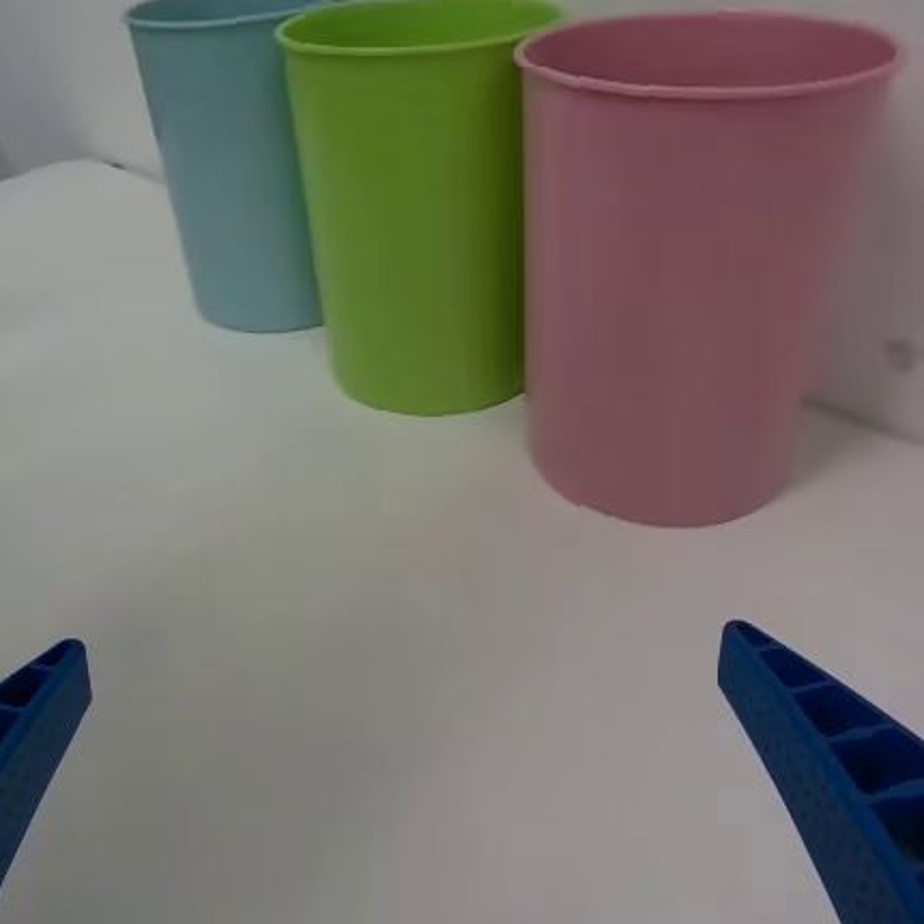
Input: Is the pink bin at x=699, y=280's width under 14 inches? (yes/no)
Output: yes
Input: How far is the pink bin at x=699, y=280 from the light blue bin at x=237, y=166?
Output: 12.9 inches
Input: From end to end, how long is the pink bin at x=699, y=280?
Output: 10.3 inches
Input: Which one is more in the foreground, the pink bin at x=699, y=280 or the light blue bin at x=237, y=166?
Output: the pink bin
